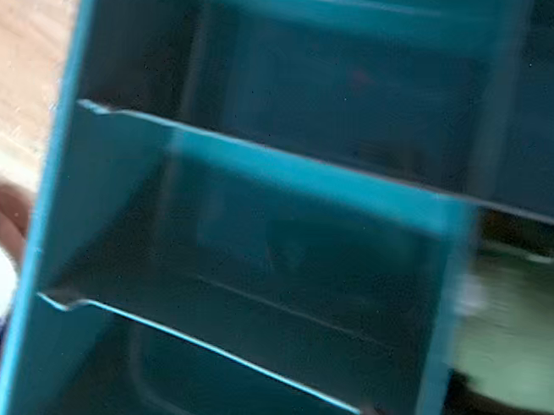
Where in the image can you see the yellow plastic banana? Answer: Not in this picture
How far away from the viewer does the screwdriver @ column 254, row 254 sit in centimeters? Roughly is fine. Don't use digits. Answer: Not found
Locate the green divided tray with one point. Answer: column 61, row 196
